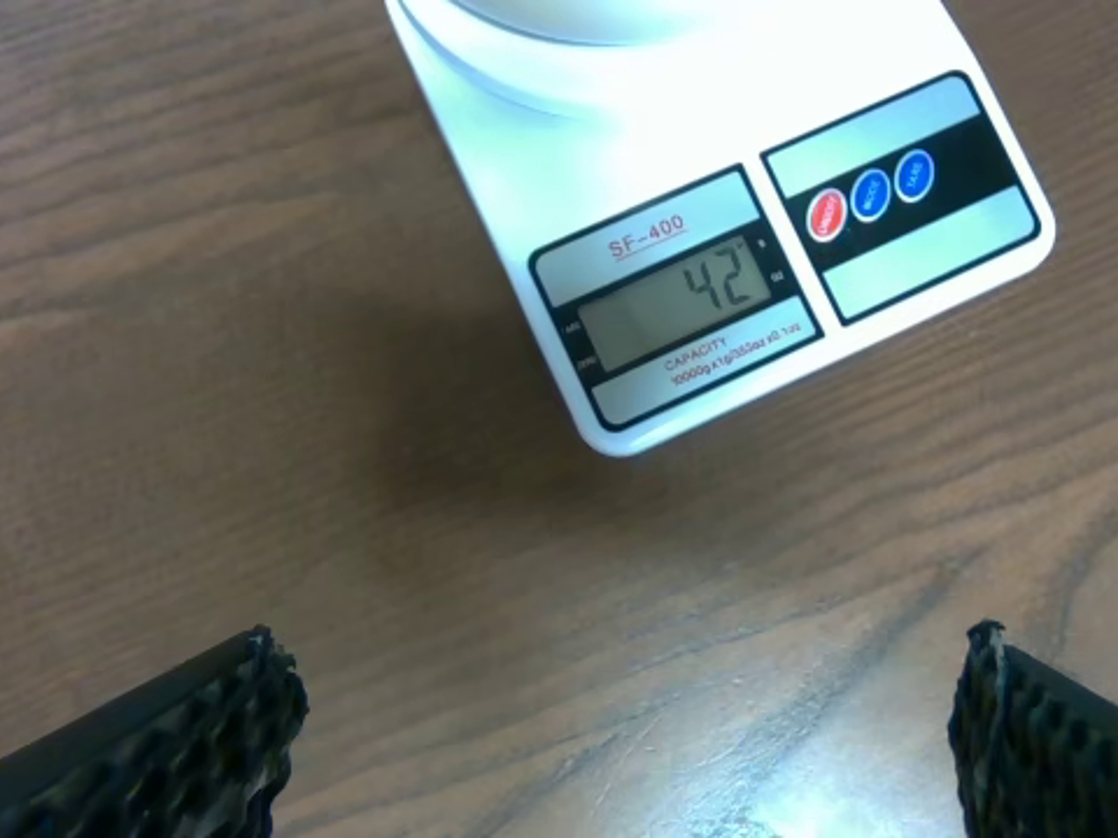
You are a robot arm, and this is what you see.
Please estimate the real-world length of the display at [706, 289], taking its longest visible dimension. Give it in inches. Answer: Probably 2.0 in.
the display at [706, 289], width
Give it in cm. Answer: roughly 2.0 cm
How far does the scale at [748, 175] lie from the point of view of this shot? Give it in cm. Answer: I'd estimate 21.6 cm.
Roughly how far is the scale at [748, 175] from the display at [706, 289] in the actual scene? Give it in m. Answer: Roughly 0.036 m.
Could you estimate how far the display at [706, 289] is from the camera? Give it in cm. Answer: Maybe 21.2 cm.
